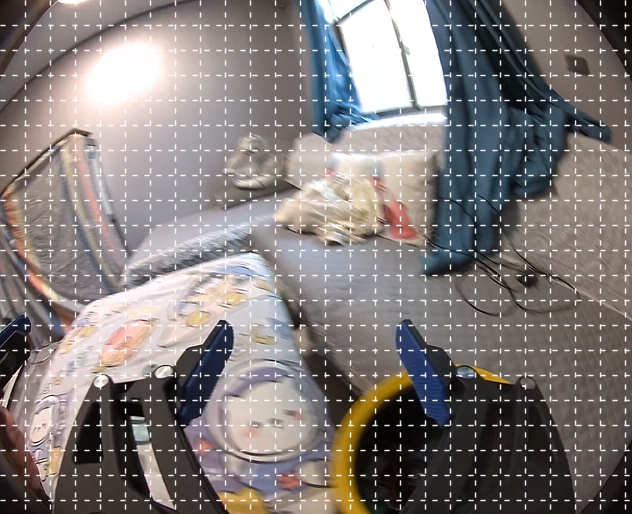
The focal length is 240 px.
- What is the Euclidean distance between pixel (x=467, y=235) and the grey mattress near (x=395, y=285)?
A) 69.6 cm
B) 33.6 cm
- B) 33.6 cm
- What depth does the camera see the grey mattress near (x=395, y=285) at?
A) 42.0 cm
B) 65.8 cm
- B) 65.8 cm
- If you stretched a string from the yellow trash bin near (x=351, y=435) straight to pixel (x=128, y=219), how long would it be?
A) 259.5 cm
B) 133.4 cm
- A) 259.5 cm
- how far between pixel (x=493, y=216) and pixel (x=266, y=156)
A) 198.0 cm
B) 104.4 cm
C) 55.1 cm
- A) 198.0 cm
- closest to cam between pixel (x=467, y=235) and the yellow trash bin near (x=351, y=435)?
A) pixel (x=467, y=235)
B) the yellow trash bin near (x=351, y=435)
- B) the yellow trash bin near (x=351, y=435)
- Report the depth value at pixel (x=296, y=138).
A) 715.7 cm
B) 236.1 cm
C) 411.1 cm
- B) 236.1 cm
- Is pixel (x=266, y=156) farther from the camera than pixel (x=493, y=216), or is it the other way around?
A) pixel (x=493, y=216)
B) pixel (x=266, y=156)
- B) pixel (x=266, y=156)
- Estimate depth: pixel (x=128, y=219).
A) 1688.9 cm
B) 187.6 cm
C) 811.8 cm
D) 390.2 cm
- B) 187.6 cm
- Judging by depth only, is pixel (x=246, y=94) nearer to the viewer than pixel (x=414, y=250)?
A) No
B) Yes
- A) No
